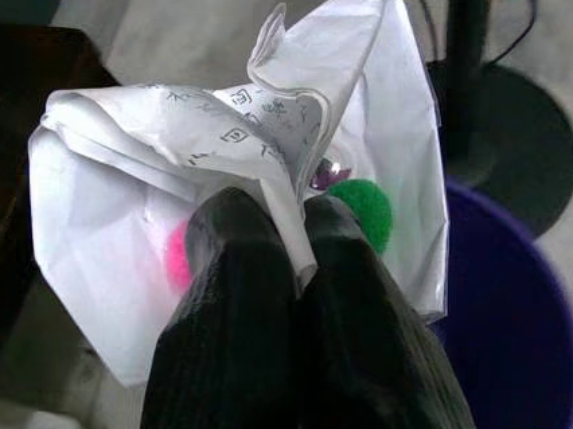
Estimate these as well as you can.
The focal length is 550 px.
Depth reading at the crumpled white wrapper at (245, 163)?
96 millimetres.
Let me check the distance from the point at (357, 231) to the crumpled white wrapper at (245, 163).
25 millimetres.
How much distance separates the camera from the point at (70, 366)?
771 millimetres.
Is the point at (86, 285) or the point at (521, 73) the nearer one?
The point at (86, 285).
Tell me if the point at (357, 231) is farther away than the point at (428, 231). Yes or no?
No.
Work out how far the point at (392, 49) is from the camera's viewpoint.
131 millimetres.
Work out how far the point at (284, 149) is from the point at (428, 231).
40 millimetres.
